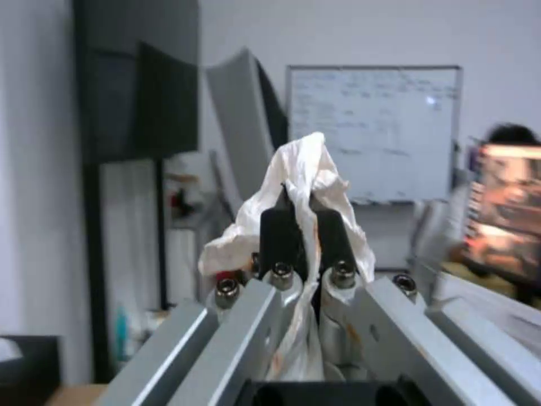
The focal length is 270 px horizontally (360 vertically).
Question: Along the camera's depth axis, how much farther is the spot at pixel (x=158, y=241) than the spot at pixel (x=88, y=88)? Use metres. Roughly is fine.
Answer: 0.66 metres

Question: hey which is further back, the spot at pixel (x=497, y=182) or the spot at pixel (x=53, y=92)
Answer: the spot at pixel (x=497, y=182)

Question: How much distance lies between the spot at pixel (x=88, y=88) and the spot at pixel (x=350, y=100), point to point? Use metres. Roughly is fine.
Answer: 2.38 metres

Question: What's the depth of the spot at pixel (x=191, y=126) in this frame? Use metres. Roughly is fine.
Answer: 1.32 metres

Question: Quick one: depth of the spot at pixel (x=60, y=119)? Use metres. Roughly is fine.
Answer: 0.73 metres

